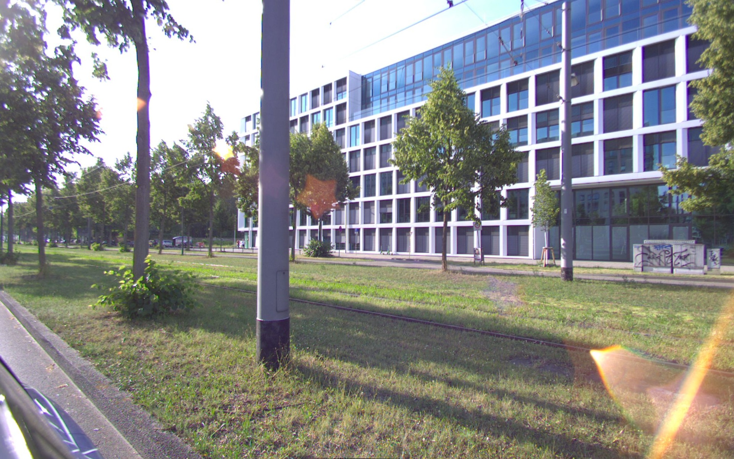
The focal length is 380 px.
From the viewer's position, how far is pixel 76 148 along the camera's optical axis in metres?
14.0

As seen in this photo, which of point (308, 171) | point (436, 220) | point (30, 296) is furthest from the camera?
point (436, 220)

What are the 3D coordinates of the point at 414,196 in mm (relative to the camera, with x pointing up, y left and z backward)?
(3519, -6178, -44194)

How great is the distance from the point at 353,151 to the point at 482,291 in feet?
141

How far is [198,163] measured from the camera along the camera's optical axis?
27.3 m

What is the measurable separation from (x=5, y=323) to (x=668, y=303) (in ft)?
43.0

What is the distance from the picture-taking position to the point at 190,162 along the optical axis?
1056 inches

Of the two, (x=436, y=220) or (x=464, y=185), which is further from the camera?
(x=436, y=220)

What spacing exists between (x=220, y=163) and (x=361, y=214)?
81.9ft

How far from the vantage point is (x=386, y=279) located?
44.3 ft

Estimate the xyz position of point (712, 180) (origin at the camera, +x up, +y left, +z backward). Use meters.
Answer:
(2.14, -16.11, -17.48)

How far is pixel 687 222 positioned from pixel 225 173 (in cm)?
3537

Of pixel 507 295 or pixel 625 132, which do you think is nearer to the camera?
pixel 507 295

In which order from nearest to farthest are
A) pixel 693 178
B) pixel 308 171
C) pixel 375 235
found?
pixel 693 178 → pixel 308 171 → pixel 375 235

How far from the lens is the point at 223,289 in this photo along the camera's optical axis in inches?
425

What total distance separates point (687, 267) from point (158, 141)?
3959 centimetres

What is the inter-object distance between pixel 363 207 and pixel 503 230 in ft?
62.0

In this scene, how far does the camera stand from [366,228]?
49233 millimetres

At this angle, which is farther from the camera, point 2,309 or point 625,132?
point 625,132

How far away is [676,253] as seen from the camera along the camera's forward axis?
61.2 ft

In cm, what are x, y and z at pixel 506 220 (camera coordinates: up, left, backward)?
(78, -1405, -3696)

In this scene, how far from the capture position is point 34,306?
7.26 metres

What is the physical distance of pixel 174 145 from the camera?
93.1 ft
